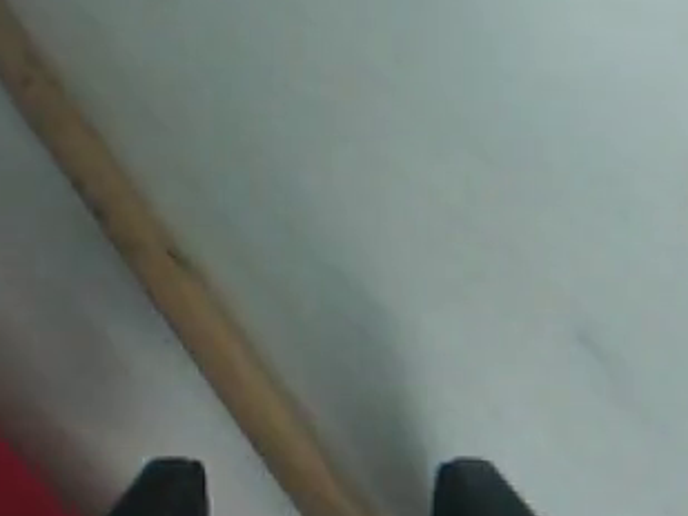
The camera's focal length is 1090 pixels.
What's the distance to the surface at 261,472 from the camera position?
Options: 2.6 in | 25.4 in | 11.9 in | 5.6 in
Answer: 5.6 in
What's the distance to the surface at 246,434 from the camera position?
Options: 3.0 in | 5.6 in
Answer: 5.6 in
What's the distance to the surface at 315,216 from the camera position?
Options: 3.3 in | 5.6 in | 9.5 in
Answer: 5.6 in
